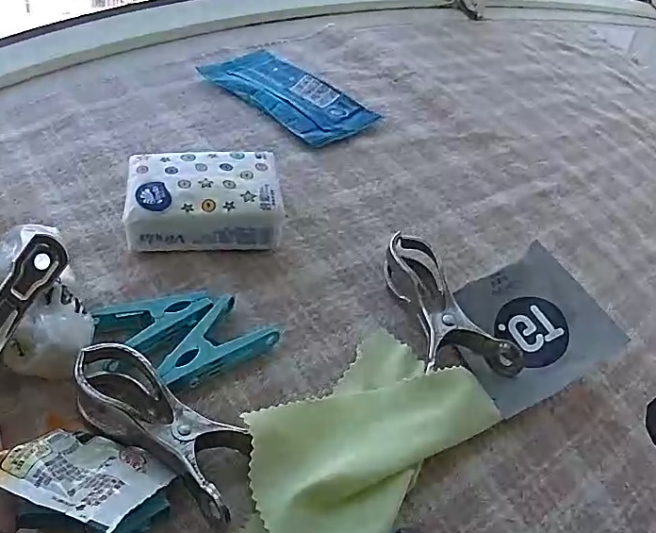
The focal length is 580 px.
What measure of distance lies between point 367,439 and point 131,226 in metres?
0.144

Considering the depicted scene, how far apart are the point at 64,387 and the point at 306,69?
31.8 cm

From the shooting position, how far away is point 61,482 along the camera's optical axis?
0.523ft

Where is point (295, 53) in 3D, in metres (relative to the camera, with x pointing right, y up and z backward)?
(-0.021, 0.178, -0.460)

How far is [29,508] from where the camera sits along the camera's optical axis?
167 mm

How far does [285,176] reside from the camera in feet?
1.100

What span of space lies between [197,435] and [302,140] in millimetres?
219

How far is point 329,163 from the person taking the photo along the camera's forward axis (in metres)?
0.352

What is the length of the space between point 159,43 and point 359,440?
37.2 centimetres

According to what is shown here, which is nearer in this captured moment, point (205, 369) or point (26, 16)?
point (205, 369)

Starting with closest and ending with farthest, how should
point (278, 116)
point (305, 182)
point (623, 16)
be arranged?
point (305, 182) < point (278, 116) < point (623, 16)

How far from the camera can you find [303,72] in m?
0.416

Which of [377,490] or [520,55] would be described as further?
[520,55]

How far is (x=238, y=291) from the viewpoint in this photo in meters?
0.268

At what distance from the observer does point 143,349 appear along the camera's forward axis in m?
0.227

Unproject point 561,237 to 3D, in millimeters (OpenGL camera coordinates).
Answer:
(147, 23, -347)

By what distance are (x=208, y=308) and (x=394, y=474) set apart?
0.342 feet

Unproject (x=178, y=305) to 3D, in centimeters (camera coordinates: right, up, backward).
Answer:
(-6.4, -1.6, -24.3)

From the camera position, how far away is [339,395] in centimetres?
22.4

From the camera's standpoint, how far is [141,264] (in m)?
0.270

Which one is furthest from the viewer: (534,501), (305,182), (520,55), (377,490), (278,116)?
(520,55)

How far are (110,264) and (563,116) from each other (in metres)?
0.403

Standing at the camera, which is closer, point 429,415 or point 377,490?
point 377,490
